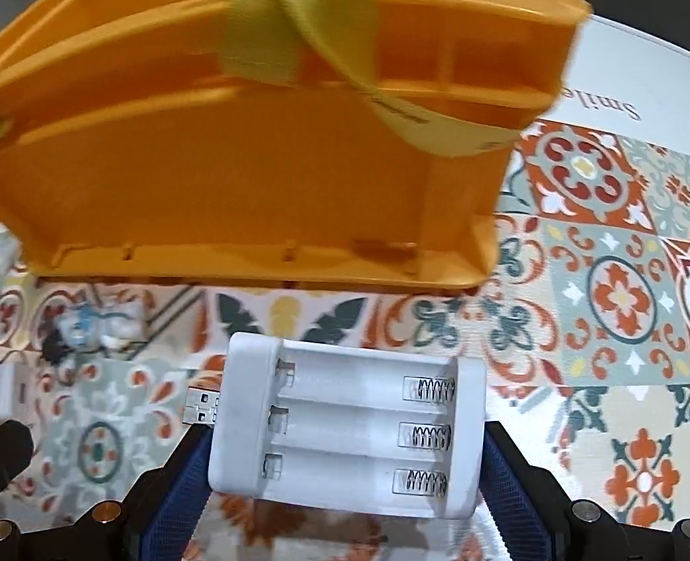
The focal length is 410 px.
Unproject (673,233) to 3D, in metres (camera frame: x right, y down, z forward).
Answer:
(0.225, -0.039, 0.213)

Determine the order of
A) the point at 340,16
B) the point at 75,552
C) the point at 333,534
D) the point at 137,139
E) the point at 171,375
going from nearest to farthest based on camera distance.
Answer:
the point at 75,552 → the point at 340,16 → the point at 137,139 → the point at 333,534 → the point at 171,375

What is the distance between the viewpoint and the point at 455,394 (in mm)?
106

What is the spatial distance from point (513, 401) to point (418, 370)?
0.278ft

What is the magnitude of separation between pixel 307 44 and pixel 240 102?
0.115 feet

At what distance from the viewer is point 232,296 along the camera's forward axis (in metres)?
0.209

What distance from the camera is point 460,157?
0.415 feet

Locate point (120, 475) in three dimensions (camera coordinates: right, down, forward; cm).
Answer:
(-11.2, 9.3, 16.4)

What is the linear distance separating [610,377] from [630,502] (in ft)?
0.215

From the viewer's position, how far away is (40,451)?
17.0cm

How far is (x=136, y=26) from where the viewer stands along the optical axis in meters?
0.084

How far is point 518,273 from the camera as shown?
0.204 metres

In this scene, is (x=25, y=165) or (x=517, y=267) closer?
(x=25, y=165)

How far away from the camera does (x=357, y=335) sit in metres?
0.193

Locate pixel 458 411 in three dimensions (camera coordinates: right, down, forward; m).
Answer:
(0.031, 0.035, 0.103)

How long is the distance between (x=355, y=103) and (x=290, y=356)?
0.075 m

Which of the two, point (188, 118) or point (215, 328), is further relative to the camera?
point (215, 328)

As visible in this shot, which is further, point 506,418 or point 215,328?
point 215,328

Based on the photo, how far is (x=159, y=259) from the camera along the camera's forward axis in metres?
0.205

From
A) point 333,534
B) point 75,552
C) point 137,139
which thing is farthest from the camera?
point 333,534

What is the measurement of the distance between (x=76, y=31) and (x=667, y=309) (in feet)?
1.425

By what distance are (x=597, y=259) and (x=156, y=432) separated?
25.5 centimetres

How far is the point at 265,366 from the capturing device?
4.23 inches
